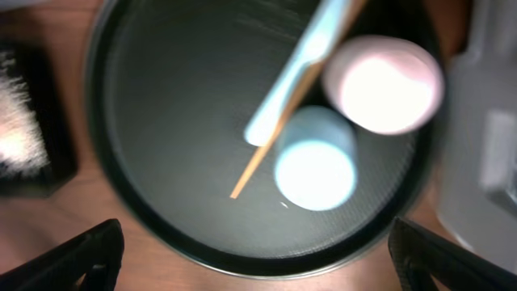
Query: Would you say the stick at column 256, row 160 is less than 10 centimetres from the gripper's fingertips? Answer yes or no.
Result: No
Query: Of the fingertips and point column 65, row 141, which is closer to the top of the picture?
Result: Point column 65, row 141
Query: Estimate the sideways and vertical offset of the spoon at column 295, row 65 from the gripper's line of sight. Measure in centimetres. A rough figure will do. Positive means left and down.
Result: (-4, -4)
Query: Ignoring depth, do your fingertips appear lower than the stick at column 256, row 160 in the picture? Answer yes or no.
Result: Yes
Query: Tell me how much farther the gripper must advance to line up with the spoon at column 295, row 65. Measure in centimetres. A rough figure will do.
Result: 18
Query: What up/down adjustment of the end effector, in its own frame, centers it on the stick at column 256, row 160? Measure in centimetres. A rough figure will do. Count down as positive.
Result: 6
